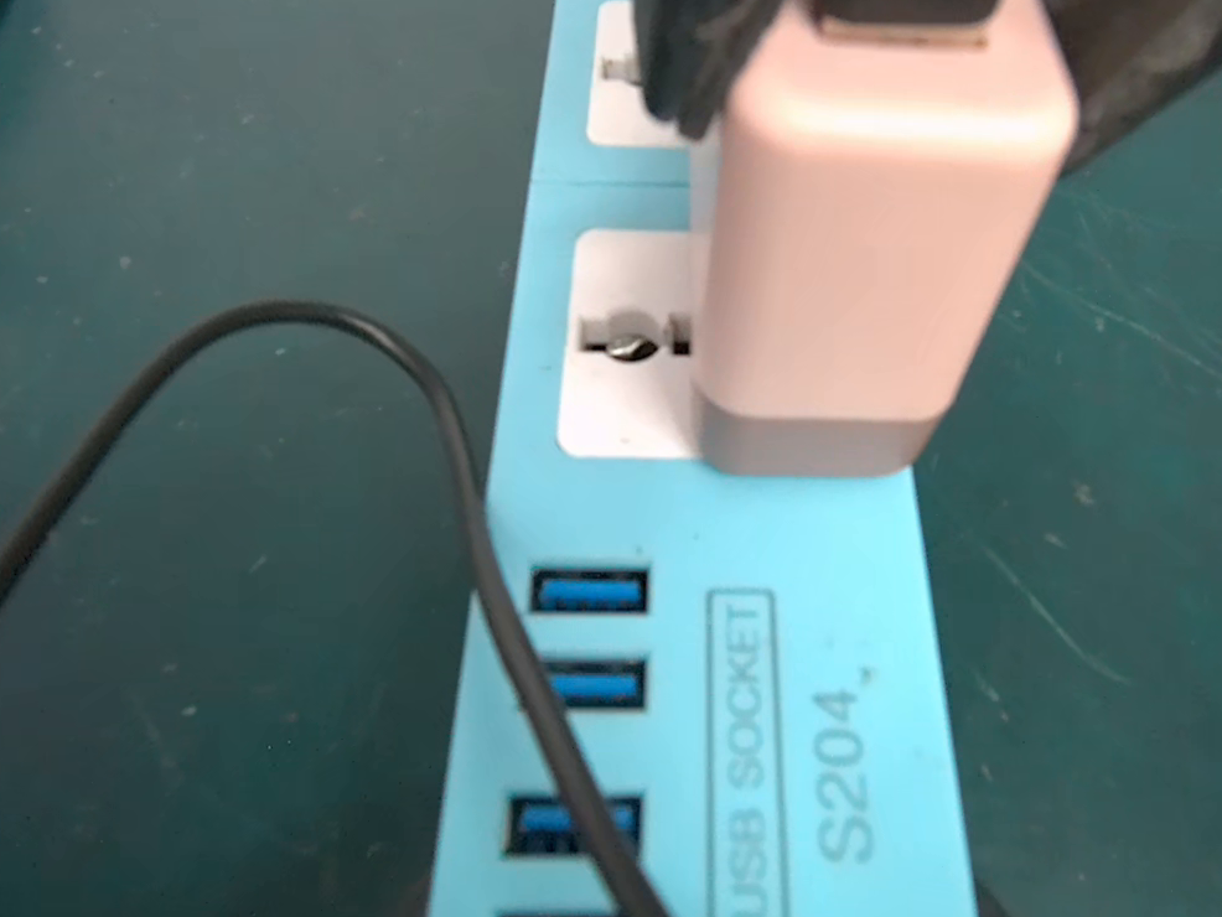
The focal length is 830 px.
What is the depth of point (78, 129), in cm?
16.0
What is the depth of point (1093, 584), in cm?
12.4
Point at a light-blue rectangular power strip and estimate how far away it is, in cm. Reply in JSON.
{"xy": [760, 694], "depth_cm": 8.0}
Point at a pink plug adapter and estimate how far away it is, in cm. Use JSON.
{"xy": [876, 167], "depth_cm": 6.3}
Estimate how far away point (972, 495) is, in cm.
13.1
